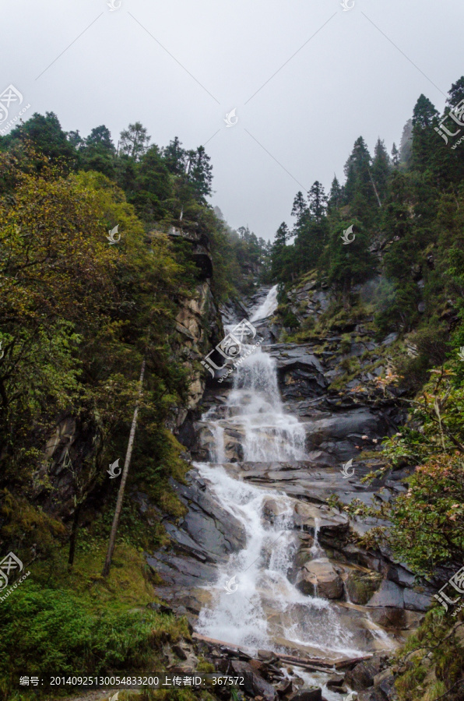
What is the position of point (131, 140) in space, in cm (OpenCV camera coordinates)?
(-1471, -3062, 5453)

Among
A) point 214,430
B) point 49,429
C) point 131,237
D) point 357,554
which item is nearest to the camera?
point 49,429

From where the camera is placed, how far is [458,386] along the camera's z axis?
27.6ft

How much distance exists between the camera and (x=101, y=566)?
37.8ft

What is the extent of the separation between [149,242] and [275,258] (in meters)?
33.4

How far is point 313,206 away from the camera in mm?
57688

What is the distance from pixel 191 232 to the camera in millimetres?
34188

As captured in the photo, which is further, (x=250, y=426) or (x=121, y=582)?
(x=250, y=426)

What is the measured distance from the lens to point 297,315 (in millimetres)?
45969

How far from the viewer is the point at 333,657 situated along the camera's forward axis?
11203 mm

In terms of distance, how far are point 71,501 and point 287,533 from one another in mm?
10343

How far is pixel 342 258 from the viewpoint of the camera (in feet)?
130

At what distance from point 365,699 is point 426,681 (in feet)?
6.74

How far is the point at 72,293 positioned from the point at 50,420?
14.4ft

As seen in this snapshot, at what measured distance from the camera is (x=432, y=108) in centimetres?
5209

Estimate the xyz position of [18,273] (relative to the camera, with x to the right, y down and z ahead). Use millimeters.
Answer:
(-4325, -1568, 7562)

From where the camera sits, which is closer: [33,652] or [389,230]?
[33,652]

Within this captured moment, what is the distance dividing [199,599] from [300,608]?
3780 millimetres

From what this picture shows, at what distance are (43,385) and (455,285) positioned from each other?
23961mm

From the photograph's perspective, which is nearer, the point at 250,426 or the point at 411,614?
the point at 411,614

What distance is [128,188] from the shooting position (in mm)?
35438

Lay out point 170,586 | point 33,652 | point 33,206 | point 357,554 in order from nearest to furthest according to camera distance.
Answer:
point 33,652 → point 33,206 → point 170,586 → point 357,554

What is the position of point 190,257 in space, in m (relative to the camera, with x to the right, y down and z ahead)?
(-3.63, -8.11, 32.56)
